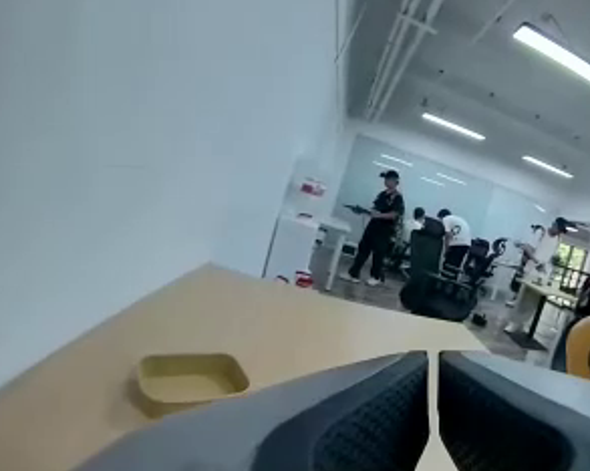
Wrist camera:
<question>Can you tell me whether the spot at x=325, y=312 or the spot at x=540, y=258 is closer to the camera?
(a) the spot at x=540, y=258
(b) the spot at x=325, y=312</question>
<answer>(b) the spot at x=325, y=312</answer>
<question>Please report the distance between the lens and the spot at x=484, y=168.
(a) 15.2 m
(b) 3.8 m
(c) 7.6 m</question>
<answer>(b) 3.8 m</answer>
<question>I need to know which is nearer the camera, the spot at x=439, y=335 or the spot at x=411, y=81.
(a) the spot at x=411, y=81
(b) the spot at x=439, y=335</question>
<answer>(b) the spot at x=439, y=335</answer>
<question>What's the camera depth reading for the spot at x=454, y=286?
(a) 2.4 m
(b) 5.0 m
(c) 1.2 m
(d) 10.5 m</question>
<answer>(a) 2.4 m</answer>
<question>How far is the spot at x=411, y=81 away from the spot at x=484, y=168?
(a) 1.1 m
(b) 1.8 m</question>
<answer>(b) 1.8 m</answer>
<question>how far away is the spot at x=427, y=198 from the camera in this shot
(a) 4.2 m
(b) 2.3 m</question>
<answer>(a) 4.2 m</answer>
